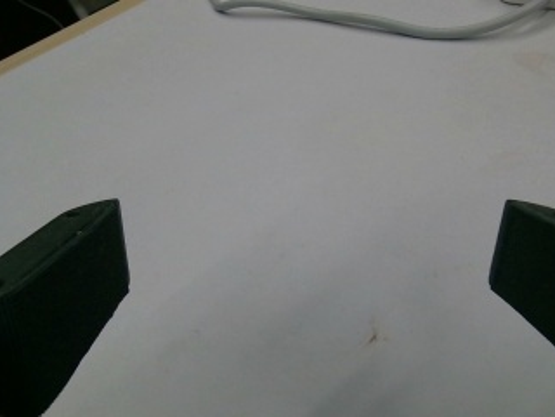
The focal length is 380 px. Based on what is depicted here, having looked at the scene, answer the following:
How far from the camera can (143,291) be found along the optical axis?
7.32 inches

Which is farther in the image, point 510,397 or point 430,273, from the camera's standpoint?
point 430,273

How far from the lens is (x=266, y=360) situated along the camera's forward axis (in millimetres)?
155

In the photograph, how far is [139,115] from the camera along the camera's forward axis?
0.889 ft

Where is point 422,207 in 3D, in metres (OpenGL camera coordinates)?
(0.070, 0.000, -0.181)

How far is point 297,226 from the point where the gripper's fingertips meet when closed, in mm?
79

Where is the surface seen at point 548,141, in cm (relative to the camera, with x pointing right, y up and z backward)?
(13.9, 3.4, -19.0)

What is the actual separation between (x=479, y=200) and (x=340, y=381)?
0.348ft

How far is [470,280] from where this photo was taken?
0.157 m

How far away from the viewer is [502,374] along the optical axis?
0.135 metres

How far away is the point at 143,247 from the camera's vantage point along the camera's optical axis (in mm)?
201

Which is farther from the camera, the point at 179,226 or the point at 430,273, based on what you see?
the point at 179,226

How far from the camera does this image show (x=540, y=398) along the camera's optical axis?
129mm

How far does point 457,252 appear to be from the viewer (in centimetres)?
16.5

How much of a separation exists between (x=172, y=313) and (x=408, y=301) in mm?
106

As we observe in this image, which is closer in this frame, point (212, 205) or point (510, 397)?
point (510, 397)

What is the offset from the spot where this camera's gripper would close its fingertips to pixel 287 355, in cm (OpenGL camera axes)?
(-0.7, -5.8, -4.3)

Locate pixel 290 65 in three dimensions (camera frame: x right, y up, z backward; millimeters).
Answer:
(9, 103, -271)

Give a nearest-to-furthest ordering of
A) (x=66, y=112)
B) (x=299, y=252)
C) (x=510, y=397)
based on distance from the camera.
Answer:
(x=510, y=397) < (x=299, y=252) < (x=66, y=112)

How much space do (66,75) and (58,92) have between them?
2.4cm

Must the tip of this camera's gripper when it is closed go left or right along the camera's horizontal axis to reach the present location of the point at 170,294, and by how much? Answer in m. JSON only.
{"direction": "left", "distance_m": 0.062}

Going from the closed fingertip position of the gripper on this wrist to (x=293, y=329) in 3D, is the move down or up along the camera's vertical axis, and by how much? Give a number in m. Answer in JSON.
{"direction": "down", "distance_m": 0.049}

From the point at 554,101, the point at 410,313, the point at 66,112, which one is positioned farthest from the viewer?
the point at 66,112

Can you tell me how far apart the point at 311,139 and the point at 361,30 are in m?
0.116

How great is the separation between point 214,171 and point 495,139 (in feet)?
0.511

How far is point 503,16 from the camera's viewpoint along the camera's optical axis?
9.74 inches
